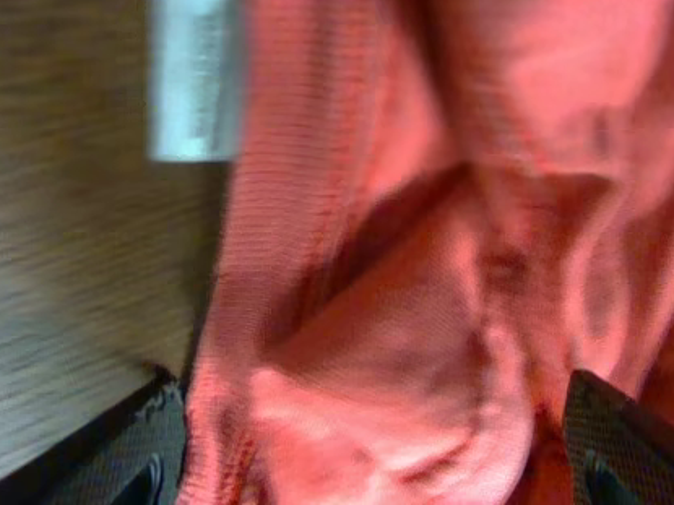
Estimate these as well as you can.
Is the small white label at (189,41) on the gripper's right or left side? Left, as far as I can tell.
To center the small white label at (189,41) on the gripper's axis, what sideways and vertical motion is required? It's 1.0 inches to the left and 2.4 inches up.
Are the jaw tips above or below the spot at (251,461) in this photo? In the photo, the jaw tips are above the spot at (251,461).
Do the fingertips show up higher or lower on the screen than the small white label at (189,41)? In the image, the fingertips appear lower than the small white label at (189,41).
